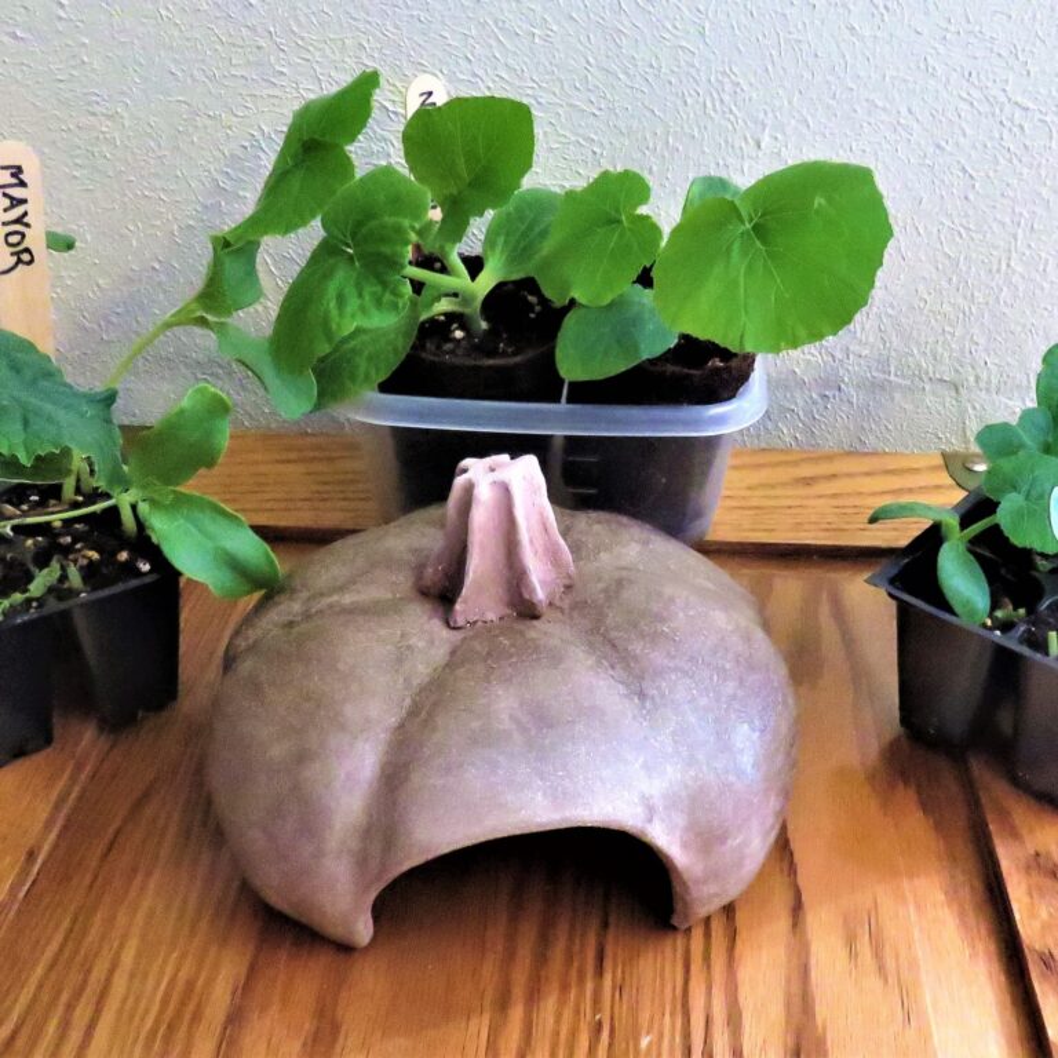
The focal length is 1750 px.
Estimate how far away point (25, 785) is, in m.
0.69
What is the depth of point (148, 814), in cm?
67.9
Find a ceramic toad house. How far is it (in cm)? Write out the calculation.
Location: (498, 704)
Endpoints: (212, 733), (787, 679)
Apparent size = √((787 − 212)² + (733 − 679)²) = 578 px
Physical size ≈ 20.2 cm
Distance = focal length × physical size ÷ apparent size = 1750 × 20.2 ÷ 578 = 61.2 cm
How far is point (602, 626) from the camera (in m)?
0.63
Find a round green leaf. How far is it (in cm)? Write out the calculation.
Location: (776, 258)
Endpoints: (660, 313), (883, 208)
Apparent size = √((883 − 660)² + (313 − 208)²) = 246 px
Physical size ≈ 8.7 cm
Distance = focal length × physical size ÷ apparent size = 1750 × 8.7 ÷ 246 = 61.9 cm
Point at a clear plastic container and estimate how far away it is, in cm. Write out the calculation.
Location: (566, 449)
Endpoints: (368, 445), (728, 453)
Apparent size = √((728 − 368)² + (453 − 445)²) = 360 px
Physical size ≈ 15.3 cm
Distance = focal length × physical size ÷ apparent size = 1750 × 15.3 ÷ 360 = 74.4 cm
